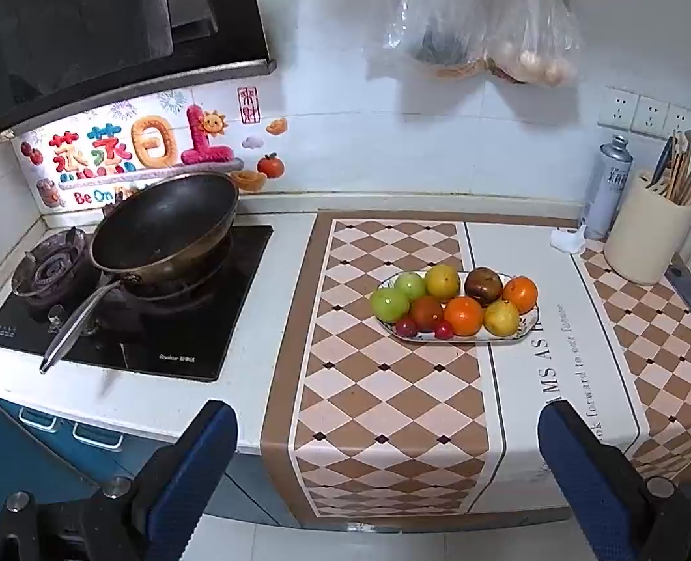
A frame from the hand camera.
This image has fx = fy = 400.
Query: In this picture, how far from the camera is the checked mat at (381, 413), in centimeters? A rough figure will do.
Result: That's 53 centimeters.
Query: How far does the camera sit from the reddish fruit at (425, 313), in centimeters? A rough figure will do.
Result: The depth is 59 centimeters.
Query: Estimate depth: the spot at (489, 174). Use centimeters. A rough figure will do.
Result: Around 82 centimeters.
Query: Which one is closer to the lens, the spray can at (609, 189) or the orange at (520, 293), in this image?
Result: I'd say the orange.
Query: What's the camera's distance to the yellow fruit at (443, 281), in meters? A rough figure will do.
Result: It's about 0.63 meters away.
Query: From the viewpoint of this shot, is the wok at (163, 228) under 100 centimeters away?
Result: Yep.
